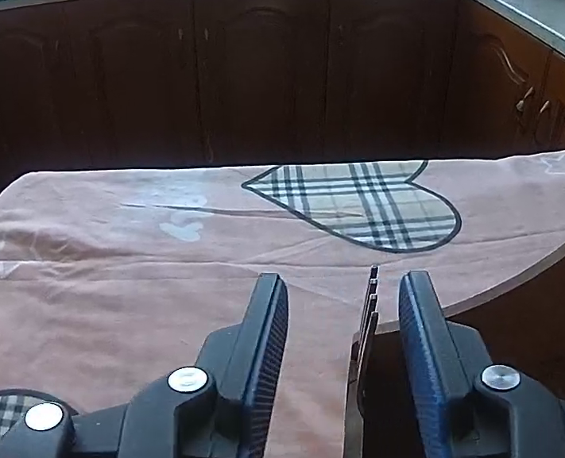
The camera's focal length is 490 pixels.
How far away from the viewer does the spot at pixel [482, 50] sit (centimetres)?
108.2 centimetres.
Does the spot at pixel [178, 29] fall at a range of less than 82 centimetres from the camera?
No.
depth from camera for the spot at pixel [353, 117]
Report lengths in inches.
53.9 inches.
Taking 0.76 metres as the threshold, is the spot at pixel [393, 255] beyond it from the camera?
No.
